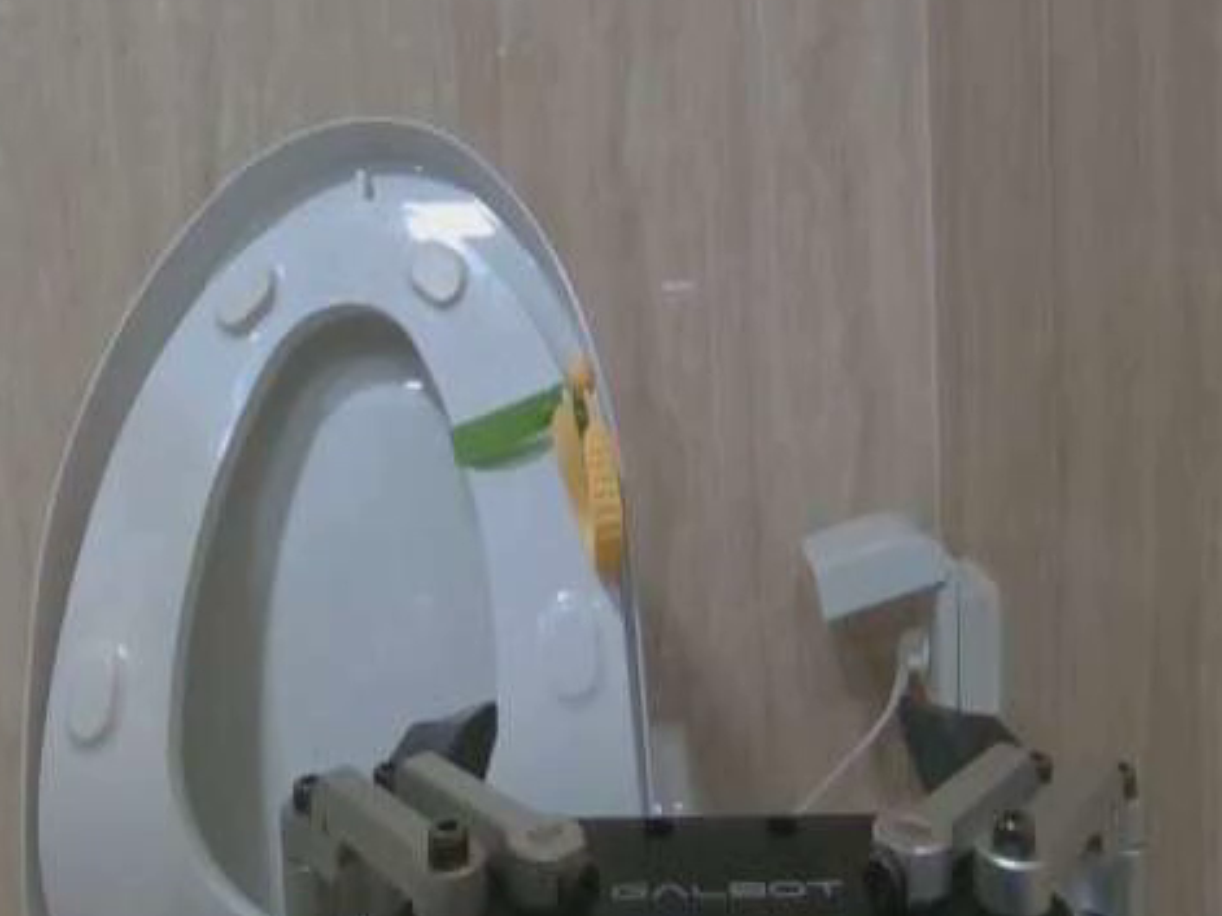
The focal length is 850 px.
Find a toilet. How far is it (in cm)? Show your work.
Location: (330, 528)
Opposite edges: (36, 589), (637, 623)
Apparent size = √((637 − 36)² + (623 − 589)²) = 602 px
Physical size ≈ 36.5 cm
Distance = focal length × physical size ÷ apparent size = 850 × 36.5 ÷ 602 = 51.5 cm
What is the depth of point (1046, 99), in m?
0.558
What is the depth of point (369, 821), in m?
0.137
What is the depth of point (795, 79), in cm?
78.9
